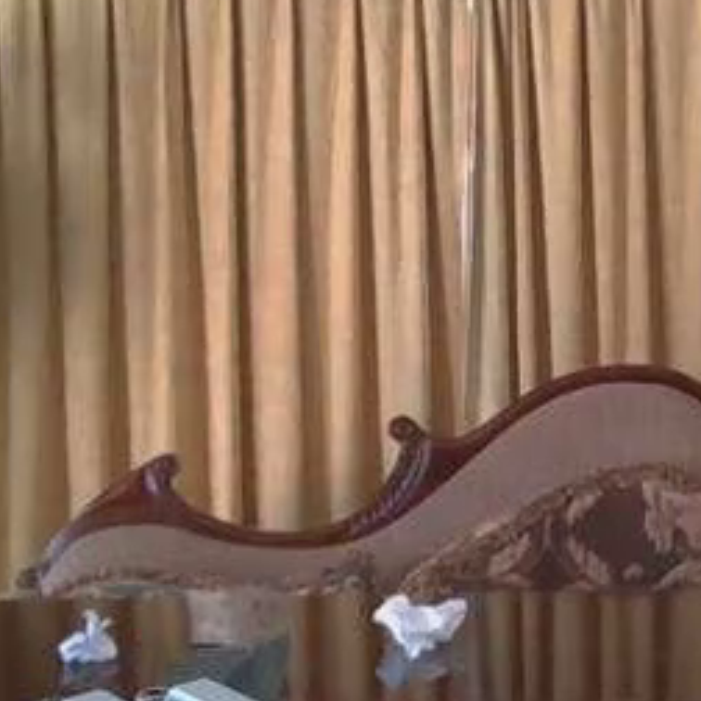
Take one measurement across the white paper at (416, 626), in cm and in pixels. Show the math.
Real span ≈ 7.9 cm
Endpoints: (379, 625), (454, 629)
Span in the image = √((454 − 379)² + (629 − 625)²) = 75 px
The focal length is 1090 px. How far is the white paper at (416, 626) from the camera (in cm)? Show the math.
Depth = focal length × real span / span in the image = 1090 × 7.9 / 75 = 114.8 cm
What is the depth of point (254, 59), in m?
3.055
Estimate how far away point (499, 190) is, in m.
3.058
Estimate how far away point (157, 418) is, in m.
3.072
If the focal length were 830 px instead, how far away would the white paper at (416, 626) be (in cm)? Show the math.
Depth = focal length × real span / span in the image = 830 × 7.9 / 75 = 87.4 cm
